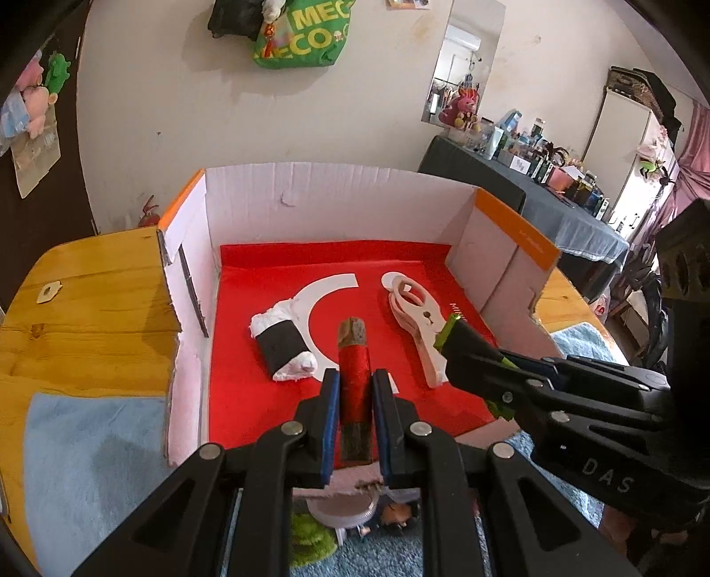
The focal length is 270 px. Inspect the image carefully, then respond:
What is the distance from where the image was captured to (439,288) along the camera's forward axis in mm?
285

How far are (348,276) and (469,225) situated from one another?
0.151 m

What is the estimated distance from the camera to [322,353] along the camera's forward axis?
0.207 m

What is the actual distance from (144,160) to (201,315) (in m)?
1.294

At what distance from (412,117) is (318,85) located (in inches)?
17.98

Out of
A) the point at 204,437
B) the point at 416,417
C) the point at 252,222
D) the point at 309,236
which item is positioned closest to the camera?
the point at 416,417

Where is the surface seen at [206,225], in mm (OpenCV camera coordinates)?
(-131, -73, 208)

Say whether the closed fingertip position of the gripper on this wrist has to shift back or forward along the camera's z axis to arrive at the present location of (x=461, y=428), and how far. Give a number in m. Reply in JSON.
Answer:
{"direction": "forward", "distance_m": 0.042}

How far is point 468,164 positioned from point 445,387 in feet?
3.327

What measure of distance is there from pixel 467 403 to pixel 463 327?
0.295ft

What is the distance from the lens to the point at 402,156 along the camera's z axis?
116.8cm

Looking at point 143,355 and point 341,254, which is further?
point 341,254

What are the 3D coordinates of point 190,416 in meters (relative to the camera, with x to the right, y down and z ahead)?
(-0.099, 0.065, 0.132)

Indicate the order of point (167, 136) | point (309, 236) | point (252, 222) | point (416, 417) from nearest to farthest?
point (416, 417), point (252, 222), point (309, 236), point (167, 136)

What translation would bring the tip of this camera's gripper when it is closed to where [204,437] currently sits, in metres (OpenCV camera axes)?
(-0.095, 0.047, 0.009)

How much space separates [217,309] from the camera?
0.713 ft

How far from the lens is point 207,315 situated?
0.643 feet

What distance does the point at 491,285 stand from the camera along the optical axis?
0.838 ft

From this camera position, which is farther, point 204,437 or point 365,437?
point 204,437

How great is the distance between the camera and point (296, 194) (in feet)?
0.741

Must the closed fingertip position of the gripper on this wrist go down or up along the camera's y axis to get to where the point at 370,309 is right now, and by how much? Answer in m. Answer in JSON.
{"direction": "up", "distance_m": 0.033}

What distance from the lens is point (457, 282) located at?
0.305 metres

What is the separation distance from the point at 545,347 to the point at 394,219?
0.630 ft

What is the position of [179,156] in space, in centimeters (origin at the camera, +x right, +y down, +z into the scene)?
(-79.6, -68.7, 90.1)

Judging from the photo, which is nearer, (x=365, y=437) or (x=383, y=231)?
(x=365, y=437)

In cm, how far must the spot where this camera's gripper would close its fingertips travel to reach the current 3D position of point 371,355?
8.4

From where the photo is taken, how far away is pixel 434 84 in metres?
0.903
